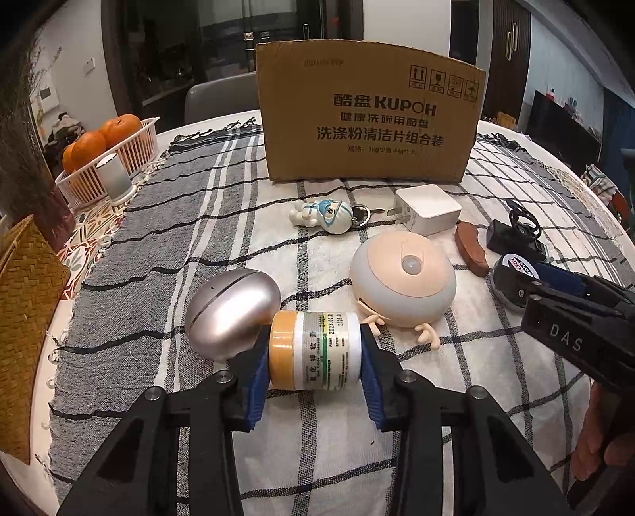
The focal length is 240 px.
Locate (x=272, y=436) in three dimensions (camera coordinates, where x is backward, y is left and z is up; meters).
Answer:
(-0.103, 0.022, -0.086)

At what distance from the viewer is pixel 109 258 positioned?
0.19 meters

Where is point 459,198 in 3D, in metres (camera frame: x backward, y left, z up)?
(-0.236, -0.166, 0.082)

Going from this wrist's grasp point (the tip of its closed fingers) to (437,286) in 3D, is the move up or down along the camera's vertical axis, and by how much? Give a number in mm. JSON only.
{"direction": "up", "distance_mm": 25}

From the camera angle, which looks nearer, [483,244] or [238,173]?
[483,244]

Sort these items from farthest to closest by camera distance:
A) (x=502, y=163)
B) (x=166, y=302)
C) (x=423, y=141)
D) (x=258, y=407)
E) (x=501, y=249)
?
1. (x=502, y=163)
2. (x=423, y=141)
3. (x=501, y=249)
4. (x=166, y=302)
5. (x=258, y=407)

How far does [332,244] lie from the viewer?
0.19 metres

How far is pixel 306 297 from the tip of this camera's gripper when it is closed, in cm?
3.4

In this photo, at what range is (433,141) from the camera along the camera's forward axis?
21.0 centimetres

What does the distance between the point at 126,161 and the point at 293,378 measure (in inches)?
17.36

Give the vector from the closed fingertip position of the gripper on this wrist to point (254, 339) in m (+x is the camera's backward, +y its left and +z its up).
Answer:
(0.005, 0.033, -0.003)

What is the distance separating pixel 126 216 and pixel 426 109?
1.179ft

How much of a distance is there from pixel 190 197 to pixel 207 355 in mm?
205

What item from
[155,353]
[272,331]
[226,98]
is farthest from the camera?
[226,98]

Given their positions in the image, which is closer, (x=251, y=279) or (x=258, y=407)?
(x=258, y=407)

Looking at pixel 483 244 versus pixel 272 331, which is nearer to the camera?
pixel 272 331

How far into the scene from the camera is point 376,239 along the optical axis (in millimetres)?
153

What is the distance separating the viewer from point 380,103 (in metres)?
0.18

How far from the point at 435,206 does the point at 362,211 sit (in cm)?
6.6

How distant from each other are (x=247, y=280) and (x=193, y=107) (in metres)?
0.68

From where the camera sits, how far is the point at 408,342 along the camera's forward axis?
135 millimetres

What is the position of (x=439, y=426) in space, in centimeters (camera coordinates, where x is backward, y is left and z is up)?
(-5.1, -3.4, -4.3)

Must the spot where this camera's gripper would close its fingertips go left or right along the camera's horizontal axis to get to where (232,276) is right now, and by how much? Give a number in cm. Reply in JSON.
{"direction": "left", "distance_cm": 4.9}

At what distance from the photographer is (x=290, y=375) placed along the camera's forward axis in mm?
96

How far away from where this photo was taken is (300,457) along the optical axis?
0.10 metres

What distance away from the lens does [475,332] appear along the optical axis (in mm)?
136

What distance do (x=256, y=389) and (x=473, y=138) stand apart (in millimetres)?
302
